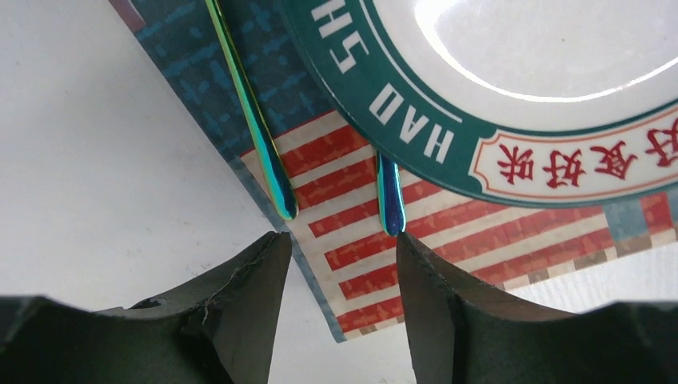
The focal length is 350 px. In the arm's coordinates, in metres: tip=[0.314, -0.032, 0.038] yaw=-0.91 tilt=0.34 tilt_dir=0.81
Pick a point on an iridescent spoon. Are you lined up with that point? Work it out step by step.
Iridescent spoon: at (278, 184)
Going straight down, the gripper lands at: (342, 215)
Gap right in the picture ~ -0.028 m
Gap up in the picture ~ 0.019 m
Picture right, in the arm's axes = (cos(yaw), sin(yaw)) = (cos(-0.91), sin(-0.91)) = (0.614, -0.790)
Picture up, in the arm's axes = (-sin(yaw), cos(yaw)) = (0.790, 0.614)
Move = gap right * picture right + gap up * picture up = -0.028 * (0.614, -0.790) + 0.019 * (0.790, 0.614) = (-0.002, 0.034) m
Goal = tip + move = (0.314, -0.032) + (-0.002, 0.034) = (0.312, 0.002) m
Length of the move = sqrt((-0.002)**2 + 0.034**2) = 0.034 m
Lined up (within 0.02 m)? 0.034 >= 0.02, so no
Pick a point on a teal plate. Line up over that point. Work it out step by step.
Teal plate: at (512, 95)
Going straight down, the gripper lands at: (342, 215)
Gap right in the picture ~ 0.062 m
Gap up in the picture ~ 0.060 m
Picture right, in the arm's axes = (cos(yaw), sin(yaw)) = (cos(-0.91), sin(-0.91)) = (0.614, -0.790)
Picture up, in the arm's axes = (-sin(yaw), cos(yaw)) = (0.790, 0.614)
Move = gap right * picture right + gap up * picture up = 0.062 * (0.614, -0.790) + 0.060 * (0.790, 0.614) = (0.085, -0.012) m
Goal = tip + move = (0.314, -0.032) + (0.085, -0.012) = (0.399, -0.044) m
Length of the move = sqrt(0.085**2 + (-0.012)**2) = 0.086 m
Lined up before moving (within 0.02 m)? 0.086 >= 0.02, so no
